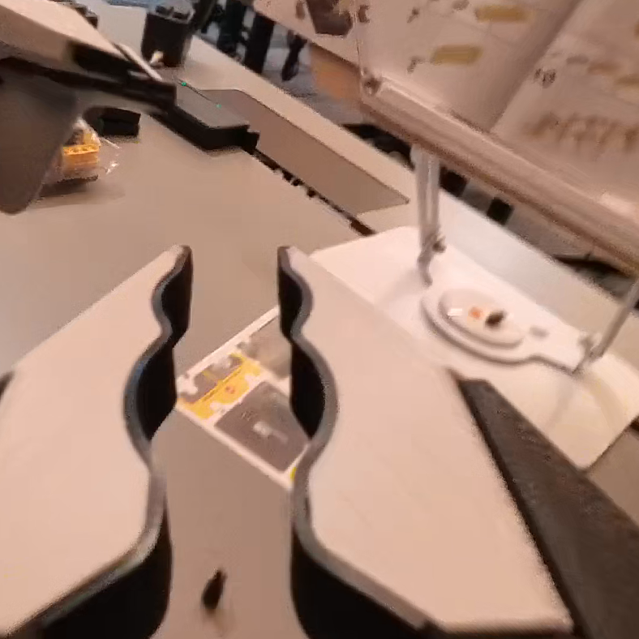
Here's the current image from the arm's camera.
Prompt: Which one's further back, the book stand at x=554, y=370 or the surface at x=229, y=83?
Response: the surface at x=229, y=83

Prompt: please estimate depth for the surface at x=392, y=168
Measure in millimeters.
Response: 698mm

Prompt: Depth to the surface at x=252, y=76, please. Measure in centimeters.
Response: 80cm

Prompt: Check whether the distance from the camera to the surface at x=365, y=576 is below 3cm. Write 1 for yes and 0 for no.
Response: 0

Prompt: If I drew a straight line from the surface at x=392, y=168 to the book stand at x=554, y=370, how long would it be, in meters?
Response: 0.31m

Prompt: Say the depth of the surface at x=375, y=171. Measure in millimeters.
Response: 676mm

